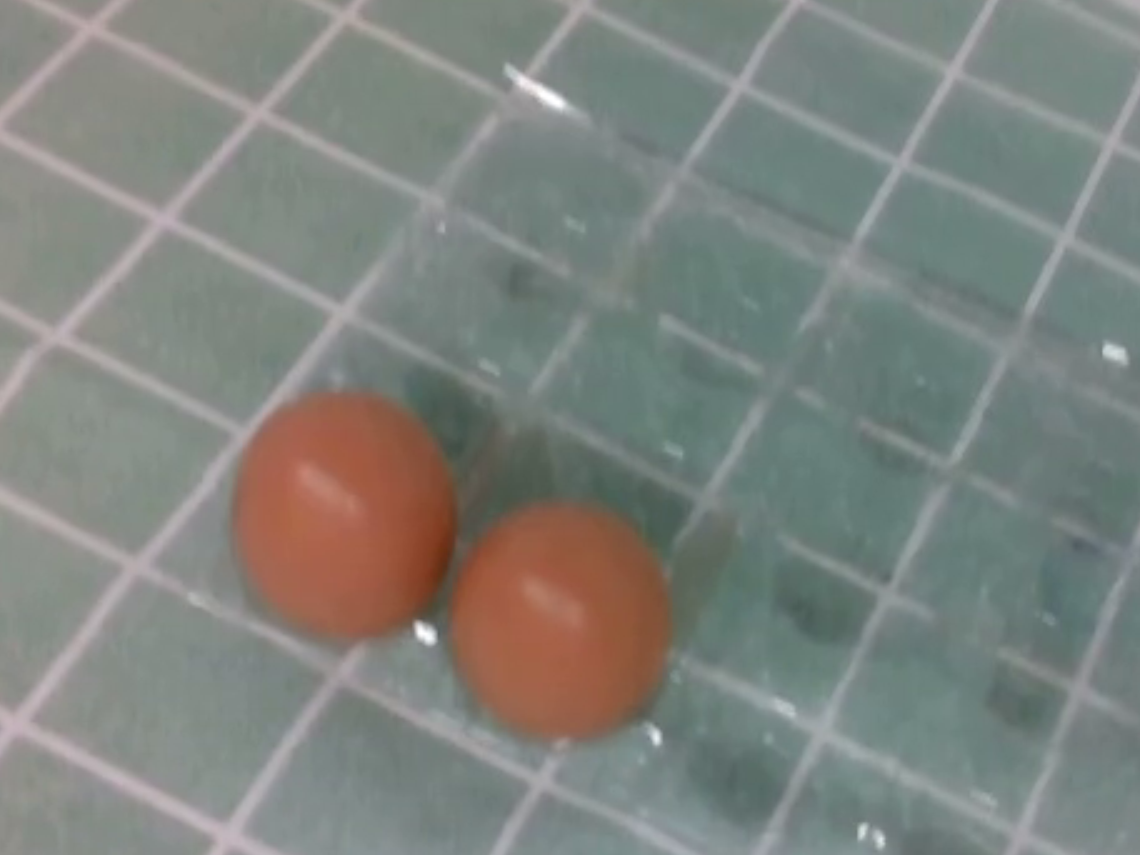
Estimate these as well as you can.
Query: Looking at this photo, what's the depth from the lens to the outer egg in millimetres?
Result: It's about 281 millimeters away.
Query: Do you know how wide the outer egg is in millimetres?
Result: 42 millimeters, roughly.
